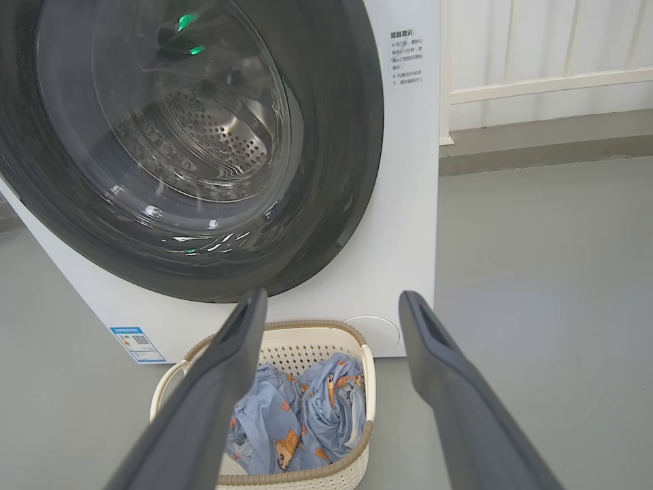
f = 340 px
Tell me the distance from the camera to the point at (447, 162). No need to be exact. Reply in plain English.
Depth: 1.08 m.
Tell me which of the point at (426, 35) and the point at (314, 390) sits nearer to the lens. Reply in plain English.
The point at (426, 35) is in front.
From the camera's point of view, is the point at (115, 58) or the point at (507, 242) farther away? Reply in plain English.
The point at (507, 242) is more distant.
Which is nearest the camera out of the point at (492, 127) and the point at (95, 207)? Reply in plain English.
The point at (95, 207) is closest.
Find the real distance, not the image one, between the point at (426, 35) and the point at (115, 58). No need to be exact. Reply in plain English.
~0.33 m
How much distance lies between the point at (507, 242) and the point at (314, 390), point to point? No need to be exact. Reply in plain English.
0.59 m
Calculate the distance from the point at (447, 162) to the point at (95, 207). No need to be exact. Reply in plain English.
Around 0.98 m, point to point.
